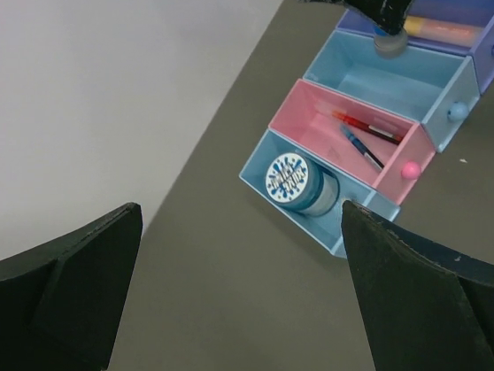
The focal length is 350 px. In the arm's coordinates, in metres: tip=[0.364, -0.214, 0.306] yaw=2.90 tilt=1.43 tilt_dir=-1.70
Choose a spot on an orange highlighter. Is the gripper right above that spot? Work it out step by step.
Orange highlighter: pixel (451, 33)
Spot straight below the gripper: (425, 295)
Error right in the image: about 0.105 m
Error up in the image: about 0.269 m
Image right, in the arm's axes = (cos(yaw), sin(yaw)) = (cos(2.90), sin(2.90)) = (-0.971, 0.239)
Image up, in the arm's axes = (-sin(yaw), cos(yaw)) = (-0.239, -0.971)
Move = error right * image right + error up * image up = 0.105 * (-0.971, 0.239) + 0.269 * (-0.239, -0.971) = (-0.166, -0.236) m
Target = tip + move = (0.364, -0.214) + (-0.166, -0.236) = (0.198, -0.450) m
Distance to move = sqrt((-0.166)^2 + (-0.236)^2) = 0.289 m
Lined up (within 0.02 m)? 0.289 >= 0.02, so no
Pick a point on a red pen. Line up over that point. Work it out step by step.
Red pen: pixel (383, 135)
Spot straight below the gripper: (425, 295)
Error right in the image: about 0.005 m, after correcting for the viewing angle (in raw pixels, the point is left of the landing spot)
Error up in the image: about 0.173 m
Image right, in the arm's axes = (cos(yaw), sin(yaw)) = (cos(2.90), sin(2.90)) = (-0.971, 0.239)
Image up, in the arm's axes = (-sin(yaw), cos(yaw)) = (-0.239, -0.971)
Move = error right * image right + error up * image up = 0.005 * (-0.971, 0.239) + 0.173 * (-0.239, -0.971) = (-0.046, -0.167) m
Target = tip + move = (0.364, -0.214) + (-0.046, -0.167) = (0.318, -0.381) m
Distance to move = sqrt((-0.046)^2 + (-0.167)^2) = 0.173 m
Lined up to begin with (within 0.02 m)? 0.173 >= 0.02, so no
